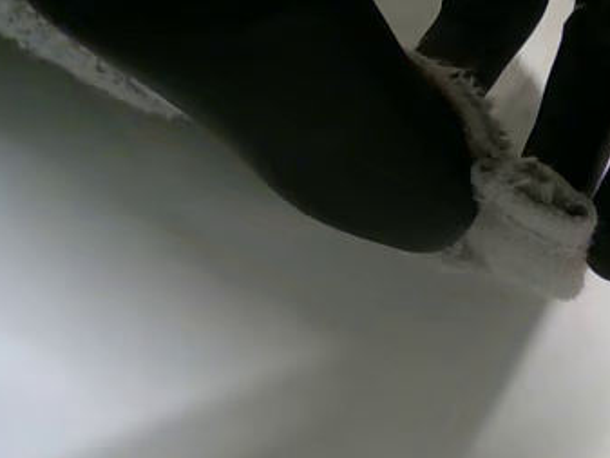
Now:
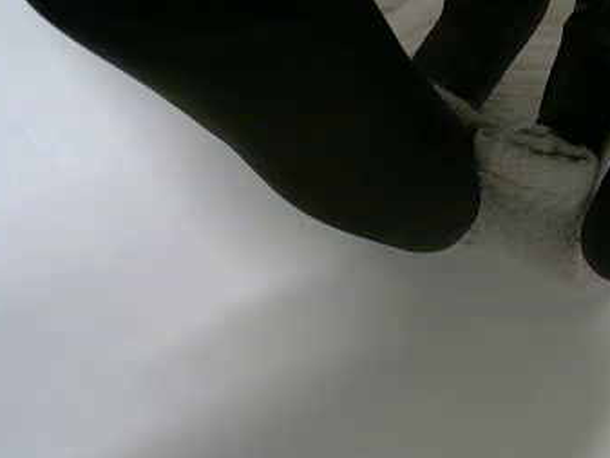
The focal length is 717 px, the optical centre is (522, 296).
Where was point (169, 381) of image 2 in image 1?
out of view
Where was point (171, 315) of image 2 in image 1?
out of view
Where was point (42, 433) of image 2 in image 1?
out of view
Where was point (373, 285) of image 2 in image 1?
out of view
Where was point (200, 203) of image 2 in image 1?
out of view
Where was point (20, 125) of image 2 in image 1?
out of view
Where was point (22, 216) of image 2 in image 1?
out of view
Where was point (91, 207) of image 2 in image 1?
out of view
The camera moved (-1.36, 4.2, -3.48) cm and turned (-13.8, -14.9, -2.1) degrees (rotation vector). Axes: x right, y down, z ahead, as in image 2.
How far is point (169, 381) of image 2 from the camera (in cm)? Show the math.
Match in image 1: out of view, so can't triangulate
Depth ≈ 17.1 cm
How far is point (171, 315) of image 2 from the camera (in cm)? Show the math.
Match in image 1: out of view, so can't triangulate
Depth ≈ 17.7 cm
